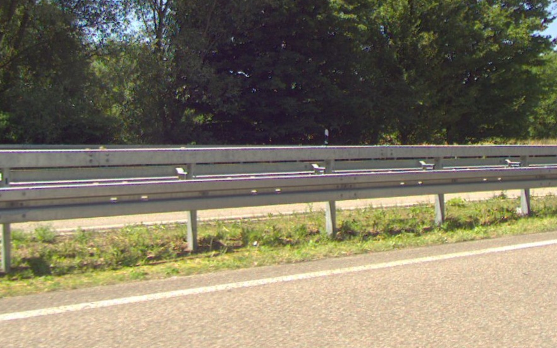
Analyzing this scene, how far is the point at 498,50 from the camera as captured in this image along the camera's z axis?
33.2 metres

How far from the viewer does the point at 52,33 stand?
2355 cm

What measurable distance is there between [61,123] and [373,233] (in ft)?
53.8

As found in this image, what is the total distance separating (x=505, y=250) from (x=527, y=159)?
14.6 ft

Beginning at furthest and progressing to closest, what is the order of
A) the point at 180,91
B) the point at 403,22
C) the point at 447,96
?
the point at 447,96 > the point at 403,22 > the point at 180,91

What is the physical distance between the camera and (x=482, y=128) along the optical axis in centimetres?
3411

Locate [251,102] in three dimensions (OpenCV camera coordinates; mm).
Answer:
(-1187, -2988, 26965)

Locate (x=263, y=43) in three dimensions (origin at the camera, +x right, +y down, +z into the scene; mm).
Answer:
(-696, -5578, 27465)

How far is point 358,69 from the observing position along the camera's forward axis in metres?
31.5

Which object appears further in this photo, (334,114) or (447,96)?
(447,96)

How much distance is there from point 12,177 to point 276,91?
70.1 feet

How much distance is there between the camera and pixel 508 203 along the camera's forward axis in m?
10.5

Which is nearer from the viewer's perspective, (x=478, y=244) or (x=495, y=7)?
(x=478, y=244)

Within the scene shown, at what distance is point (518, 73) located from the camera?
34031mm

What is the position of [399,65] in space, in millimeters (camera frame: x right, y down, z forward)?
(6663, -5834, 34972)

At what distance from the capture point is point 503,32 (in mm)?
32491

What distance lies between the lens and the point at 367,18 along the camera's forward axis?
27596 mm

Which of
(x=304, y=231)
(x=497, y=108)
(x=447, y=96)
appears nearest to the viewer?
(x=304, y=231)

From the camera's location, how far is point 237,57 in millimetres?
26483

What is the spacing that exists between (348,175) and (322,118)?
21.2 meters

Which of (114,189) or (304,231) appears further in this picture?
(304,231)

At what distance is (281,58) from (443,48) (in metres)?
10.2

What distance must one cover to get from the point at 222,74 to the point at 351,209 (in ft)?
52.4
